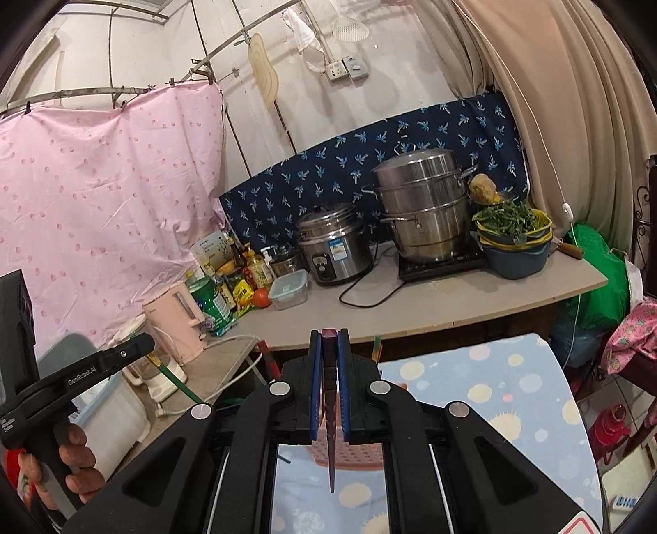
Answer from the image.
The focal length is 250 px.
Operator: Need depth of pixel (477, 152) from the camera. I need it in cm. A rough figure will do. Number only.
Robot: 80
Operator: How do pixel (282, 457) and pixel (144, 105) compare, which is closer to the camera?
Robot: pixel (282, 457)
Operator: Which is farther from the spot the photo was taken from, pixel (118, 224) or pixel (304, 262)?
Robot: pixel (304, 262)
